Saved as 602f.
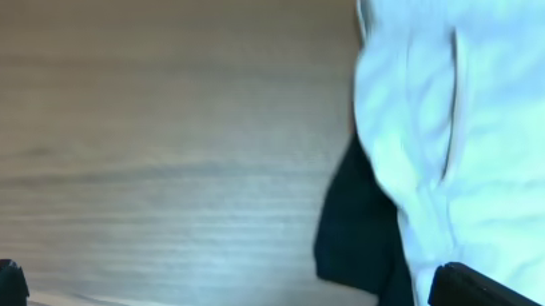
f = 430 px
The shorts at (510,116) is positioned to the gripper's right.
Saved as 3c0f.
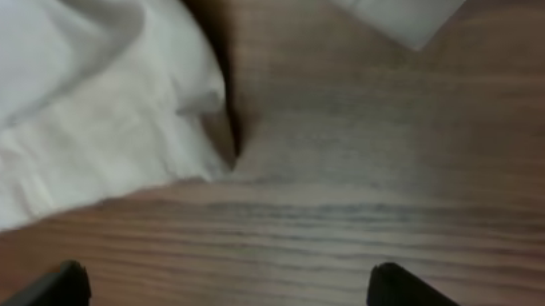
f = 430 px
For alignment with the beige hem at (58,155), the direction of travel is left.
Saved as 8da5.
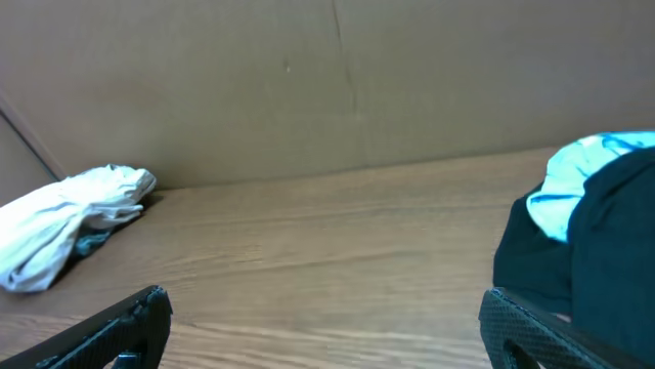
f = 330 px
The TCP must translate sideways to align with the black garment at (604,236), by 10 inches to the right.
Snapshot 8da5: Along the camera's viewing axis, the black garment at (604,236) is 12 inches out.
